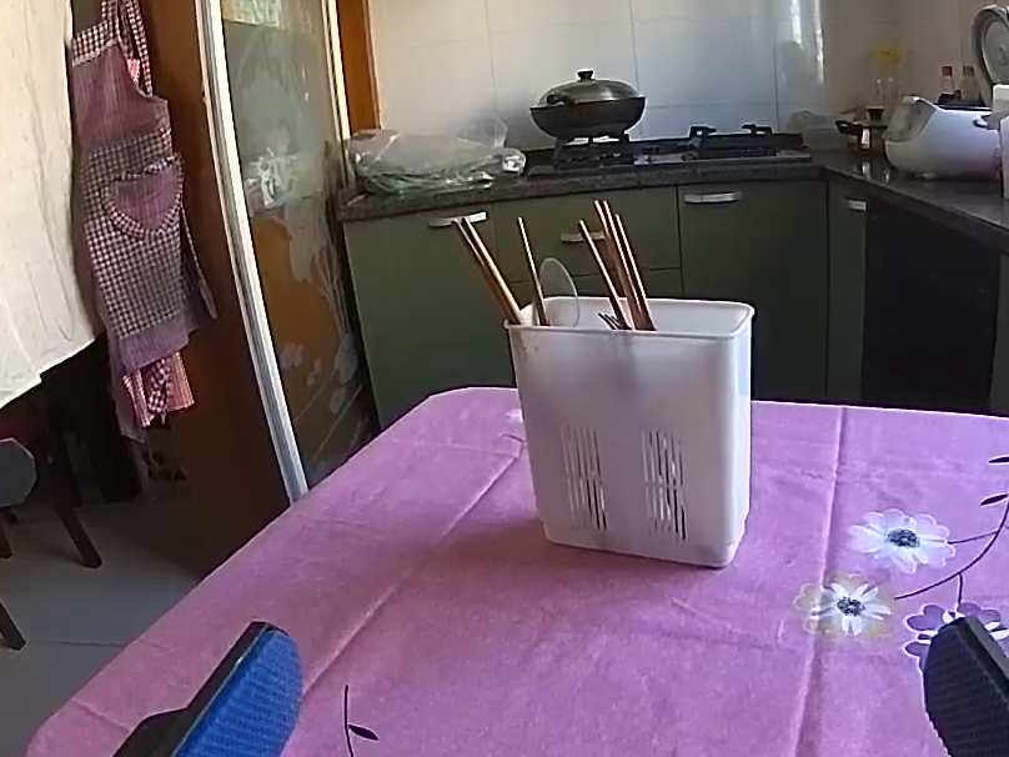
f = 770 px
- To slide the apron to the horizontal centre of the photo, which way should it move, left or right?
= right
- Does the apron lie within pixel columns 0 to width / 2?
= yes
